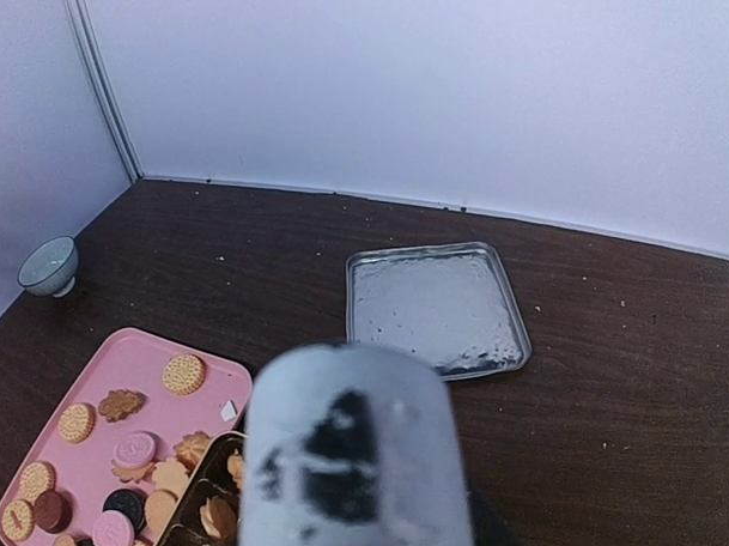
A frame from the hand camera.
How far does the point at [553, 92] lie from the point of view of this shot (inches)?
It's roughly 17.2 in from the lens.
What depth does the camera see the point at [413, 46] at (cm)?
Looks like 45.9 cm.
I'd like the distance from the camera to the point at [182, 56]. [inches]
It's roughly 22.3 in from the lens.
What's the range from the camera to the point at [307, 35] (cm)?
It's roughly 49.0 cm from the lens.
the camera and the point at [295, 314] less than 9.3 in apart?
no
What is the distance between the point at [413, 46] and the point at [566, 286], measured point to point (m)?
roughly 0.354 m
